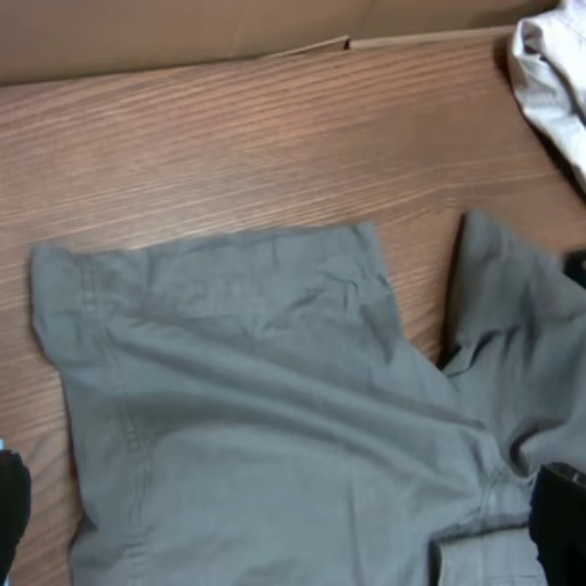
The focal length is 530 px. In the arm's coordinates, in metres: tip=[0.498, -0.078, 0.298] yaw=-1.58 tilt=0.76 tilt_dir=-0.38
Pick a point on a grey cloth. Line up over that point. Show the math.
Grey cloth: pixel (293, 458)
Going straight down, the gripper lands at: (139, 435)
Error right in the image ~ 0.116 m
Error up in the image ~ -0.016 m
Image right, in the arm's axes = (cos(yaw), sin(yaw)) = (cos(-1.58), sin(-1.58)) = (-0.009, -1.000)
Image up, in the arm's axes = (-sin(yaw), cos(yaw)) = (1.000, -0.009)
Move = error right * image right + error up * image up = 0.116 * (-0.009, -1.000) + (-0.016) * (1.000, -0.009) = (-0.017, -0.116) m
New position = tip + move = (0.498, -0.078) + (-0.017, -0.116) = (0.481, -0.194) m
Length of the move = sqrt((-0.017)**2 + (-0.116)**2) = 0.117 m
Already lined up (within 0.02 m)? 0.117 >= 0.02, so no
